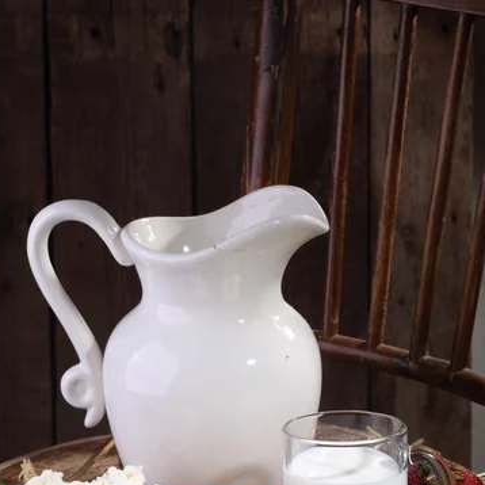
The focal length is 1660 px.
From where this photo was taken, how far away is the pitcher handle at (x=62, y=306)? Reply in plain English.
Answer:
The camera depth at the pitcher handle at (x=62, y=306) is 1.38 m.
Give the depth of the spot at pixel (x=172, y=312) relative to the camera. Reply in plain English.
Answer:
The camera sees the spot at pixel (x=172, y=312) at a depth of 1.28 m.
The white ceramic pitcher is how far from the camera? Reply in plain English.
Answer:
The distance from the camera to the white ceramic pitcher is 1.27 m.
What's the depth to the spot at pixel (x=80, y=382)? Reply in plain English.
Answer:
From where the picture was taken, the spot at pixel (x=80, y=382) is about 1.39 m away.
What's the distance to the spot at pixel (x=228, y=332) from the camera position? Reply in plain English.
Answer:
The camera sees the spot at pixel (x=228, y=332) at a depth of 1.27 m.
